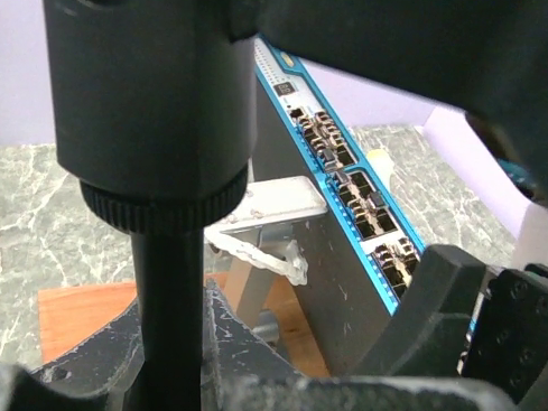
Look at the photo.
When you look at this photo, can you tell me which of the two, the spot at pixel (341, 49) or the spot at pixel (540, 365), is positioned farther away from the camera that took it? The spot at pixel (540, 365)
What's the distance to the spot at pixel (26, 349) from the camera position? 47.5 cm
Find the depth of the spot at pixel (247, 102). 6.6 cm
